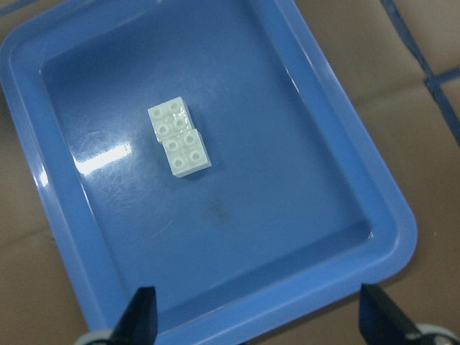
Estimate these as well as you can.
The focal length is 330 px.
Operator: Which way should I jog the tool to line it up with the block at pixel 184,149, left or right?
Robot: left
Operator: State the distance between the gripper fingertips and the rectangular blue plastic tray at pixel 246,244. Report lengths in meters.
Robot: 0.144 m
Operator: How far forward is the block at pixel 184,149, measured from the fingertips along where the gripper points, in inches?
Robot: 5.9 in
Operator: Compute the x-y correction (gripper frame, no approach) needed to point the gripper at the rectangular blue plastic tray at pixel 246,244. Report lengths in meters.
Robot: right 0.002 m and down 0.023 m
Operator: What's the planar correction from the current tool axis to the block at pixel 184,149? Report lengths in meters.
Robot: left 0.055 m and up 0.063 m
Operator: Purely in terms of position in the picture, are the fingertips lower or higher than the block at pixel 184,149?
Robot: lower
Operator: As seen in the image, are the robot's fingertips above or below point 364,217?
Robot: below
